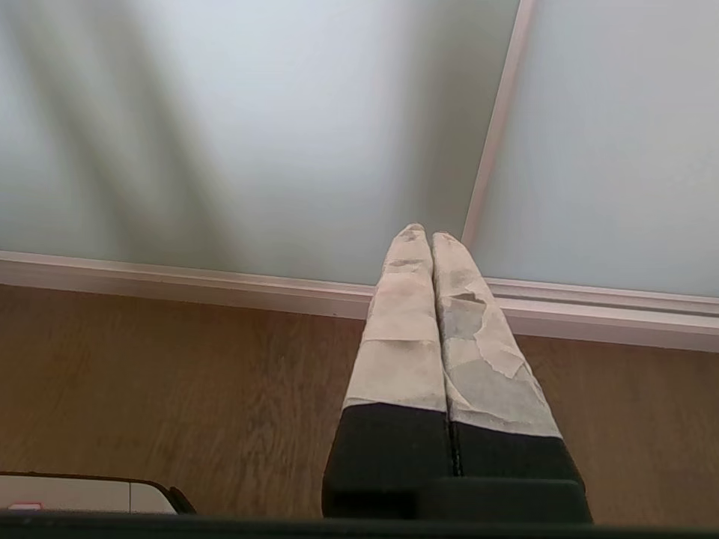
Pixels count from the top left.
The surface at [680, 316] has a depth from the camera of 31.0 inches.
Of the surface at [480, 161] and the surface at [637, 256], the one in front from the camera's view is the surface at [480, 161].
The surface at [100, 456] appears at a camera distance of 28.6 inches.
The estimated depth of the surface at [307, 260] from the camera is 30.6 inches.
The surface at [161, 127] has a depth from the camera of 23.4 inches.
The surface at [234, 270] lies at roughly 32.5 inches from the camera.
